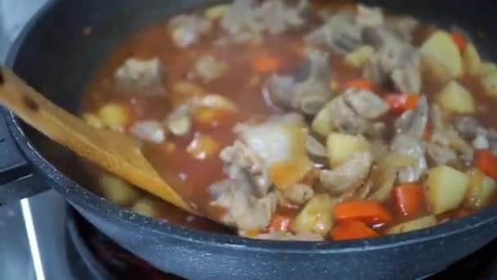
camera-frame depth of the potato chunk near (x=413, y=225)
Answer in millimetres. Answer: 555 millimetres
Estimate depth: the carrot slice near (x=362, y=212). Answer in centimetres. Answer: 56.6 centimetres
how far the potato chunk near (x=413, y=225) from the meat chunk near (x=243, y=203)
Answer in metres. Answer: 0.086 metres
